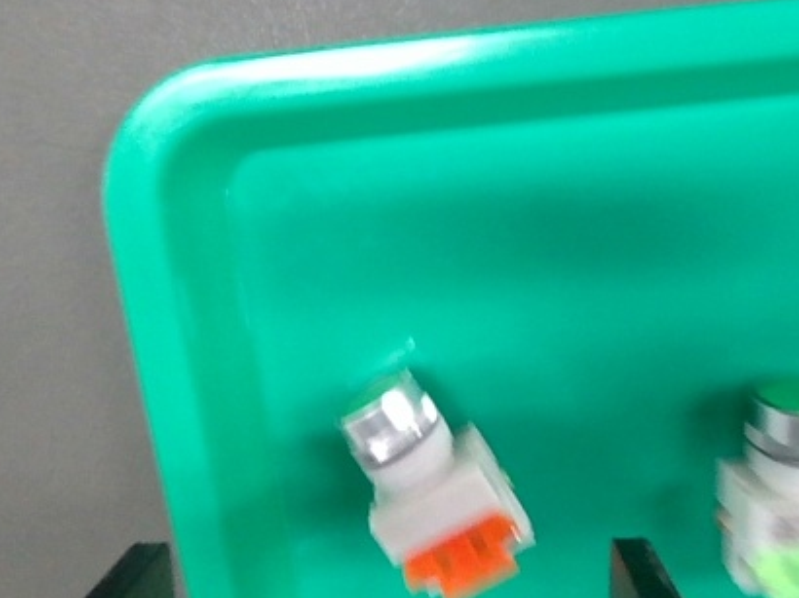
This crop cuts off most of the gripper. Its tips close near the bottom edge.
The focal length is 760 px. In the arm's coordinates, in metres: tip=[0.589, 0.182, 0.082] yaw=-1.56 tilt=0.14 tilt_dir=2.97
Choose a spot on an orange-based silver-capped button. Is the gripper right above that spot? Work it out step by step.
Orange-based silver-capped button: at (431, 493)
Spot straight below the gripper: (410, 487)
Gap right in the picture: about 0.006 m
Gap up in the picture: about -0.001 m
Picture right, in the arm's axes = (cos(yaw), sin(yaw)) = (cos(-1.56), sin(-1.56)) = (0.011, -1.000)
Picture up, in the arm's axes = (-sin(yaw), cos(yaw)) = (1.000, 0.011)
Move = gap right * picture right + gap up * picture up = 0.006 * (0.011, -1.000) + (-0.001) * (1.000, 0.011) = (-0.001, -0.006) m
Target = tip + move = (0.589, 0.182) + (-0.001, -0.006) = (0.588, 0.176) m
Distance to move = sqrt((-0.001)^2 + (-0.006)^2) = 0.006 m
Lined up (within 0.02 m)? 0.006 < 0.02, so yes
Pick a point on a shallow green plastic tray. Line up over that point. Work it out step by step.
Shallow green plastic tray: at (182, 415)
Spot straight below the gripper: (410, 487)
Gap right in the picture: about -0.063 m
Gap up in the picture: about 0.022 m
Picture right, in the arm's axes = (cos(yaw), sin(yaw)) = (cos(-1.56), sin(-1.56)) = (0.011, -1.000)
Picture up, in the arm's axes = (-sin(yaw), cos(yaw)) = (1.000, 0.011)
Move = gap right * picture right + gap up * picture up = -0.063 * (0.011, -1.000) + 0.022 * (1.000, 0.011) = (0.021, 0.063) m
Target = tip + move = (0.589, 0.182) + (0.021, 0.063) = (0.610, 0.245) m
Distance to move = sqrt(0.021^2 + 0.063^2) = 0.066 m
Lined up already (within 0.02 m)? 0.066 >= 0.02, so no
